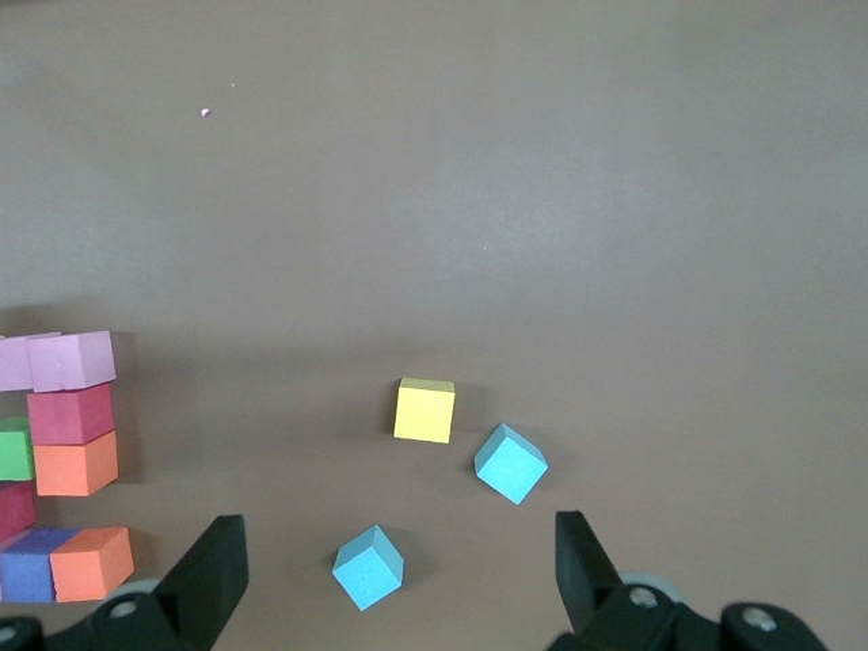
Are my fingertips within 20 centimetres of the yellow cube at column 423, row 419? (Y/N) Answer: N.
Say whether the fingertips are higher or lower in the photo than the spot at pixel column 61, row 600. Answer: Higher.
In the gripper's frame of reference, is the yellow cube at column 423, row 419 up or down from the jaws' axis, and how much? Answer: Down: 9.4 centimetres.
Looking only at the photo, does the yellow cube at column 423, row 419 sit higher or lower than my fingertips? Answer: Higher.
